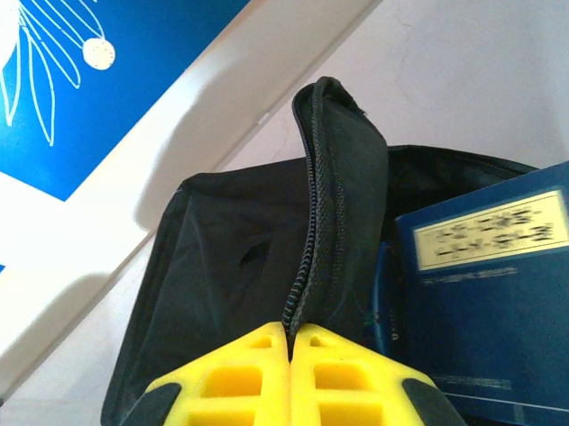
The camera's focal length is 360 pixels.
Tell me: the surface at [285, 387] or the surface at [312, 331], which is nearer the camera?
That's the surface at [285, 387].
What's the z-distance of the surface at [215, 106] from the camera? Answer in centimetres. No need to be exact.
That's 54 cm.
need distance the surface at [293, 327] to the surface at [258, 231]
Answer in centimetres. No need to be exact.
I get 25 cm.
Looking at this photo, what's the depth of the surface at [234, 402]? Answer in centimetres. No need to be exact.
Maybe 6 cm.
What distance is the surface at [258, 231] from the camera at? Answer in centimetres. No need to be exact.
Approximately 34 cm.
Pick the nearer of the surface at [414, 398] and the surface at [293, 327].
Looks like the surface at [414, 398].
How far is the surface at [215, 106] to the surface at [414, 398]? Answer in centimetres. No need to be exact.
~53 cm
